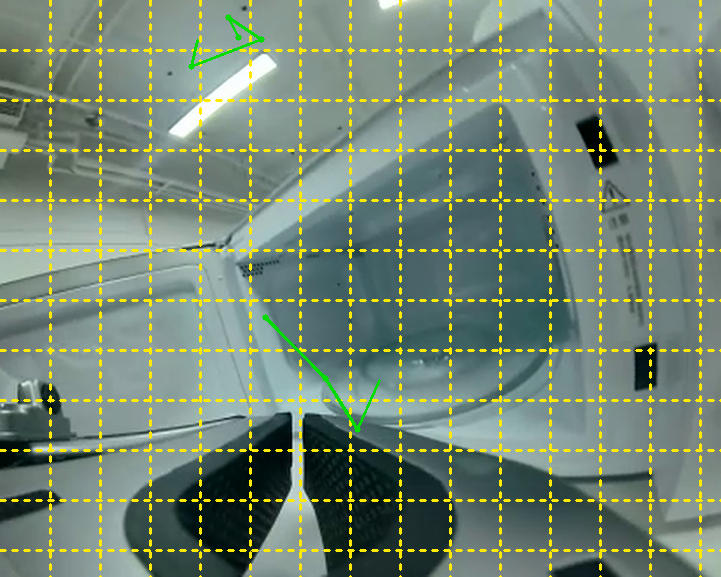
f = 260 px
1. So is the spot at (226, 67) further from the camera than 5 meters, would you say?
no
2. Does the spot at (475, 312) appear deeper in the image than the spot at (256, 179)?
no
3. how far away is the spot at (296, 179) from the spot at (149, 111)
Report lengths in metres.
about 3.45 meters
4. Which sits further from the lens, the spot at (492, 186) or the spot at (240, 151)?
the spot at (240, 151)
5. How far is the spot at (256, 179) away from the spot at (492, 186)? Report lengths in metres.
about 4.62 meters
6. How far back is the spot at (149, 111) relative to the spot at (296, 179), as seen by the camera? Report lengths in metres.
about 1.81 meters
